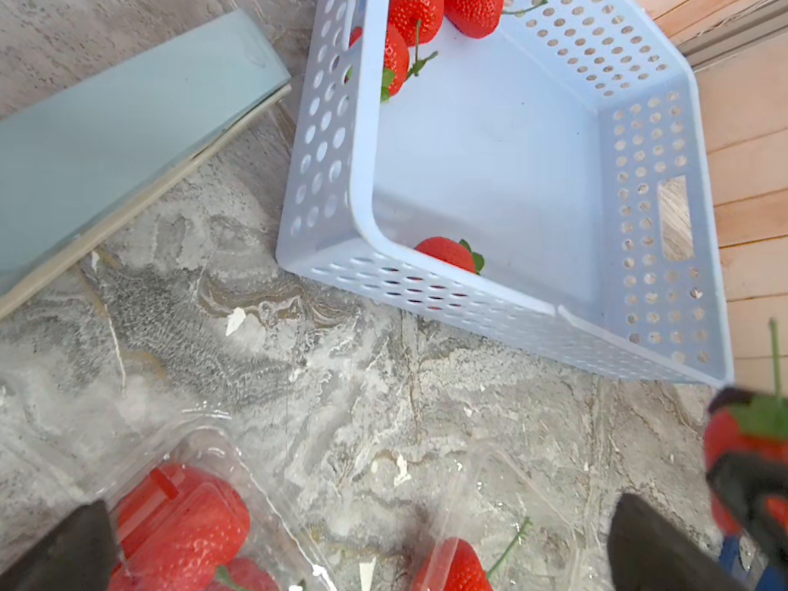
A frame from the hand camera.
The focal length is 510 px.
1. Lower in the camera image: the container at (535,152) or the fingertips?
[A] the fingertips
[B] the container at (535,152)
[A] the fingertips
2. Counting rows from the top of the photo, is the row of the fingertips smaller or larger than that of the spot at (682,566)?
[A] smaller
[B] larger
[A] smaller
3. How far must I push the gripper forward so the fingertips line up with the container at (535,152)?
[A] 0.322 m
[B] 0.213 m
[A] 0.322 m
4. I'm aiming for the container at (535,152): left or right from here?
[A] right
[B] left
[A] right
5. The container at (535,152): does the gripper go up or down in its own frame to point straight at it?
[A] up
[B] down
[B] down
